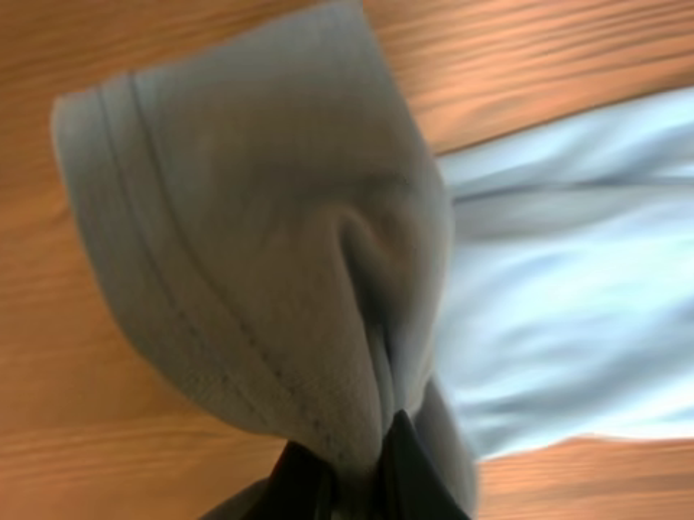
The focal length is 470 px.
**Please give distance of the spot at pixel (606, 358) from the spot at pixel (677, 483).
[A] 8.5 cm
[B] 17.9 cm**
[A]

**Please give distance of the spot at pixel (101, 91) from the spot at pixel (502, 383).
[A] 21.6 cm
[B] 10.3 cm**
[A]

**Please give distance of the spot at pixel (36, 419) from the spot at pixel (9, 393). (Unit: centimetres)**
1.9 cm

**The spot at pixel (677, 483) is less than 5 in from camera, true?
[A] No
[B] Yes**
[A]

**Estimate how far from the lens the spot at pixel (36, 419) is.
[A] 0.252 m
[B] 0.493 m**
[A]

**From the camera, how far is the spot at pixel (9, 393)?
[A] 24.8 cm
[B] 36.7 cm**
[A]

